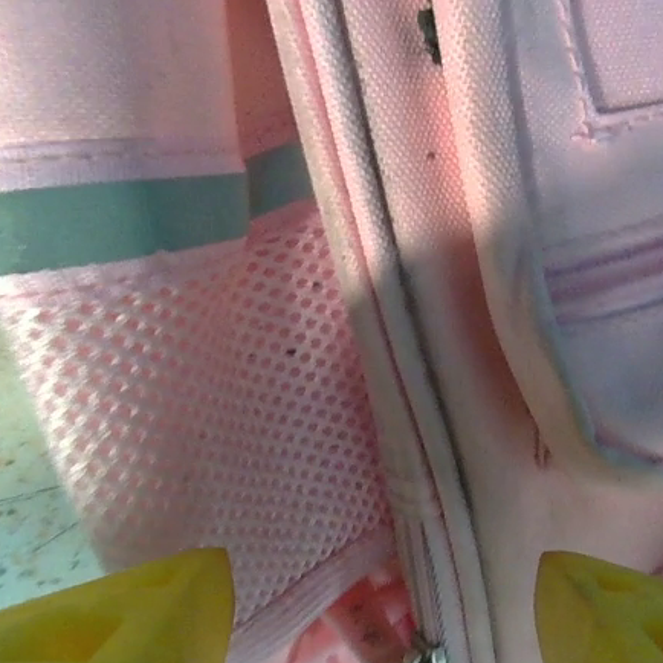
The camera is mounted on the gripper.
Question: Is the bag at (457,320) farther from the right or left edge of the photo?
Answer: left

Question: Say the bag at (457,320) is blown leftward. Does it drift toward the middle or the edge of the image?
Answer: the middle

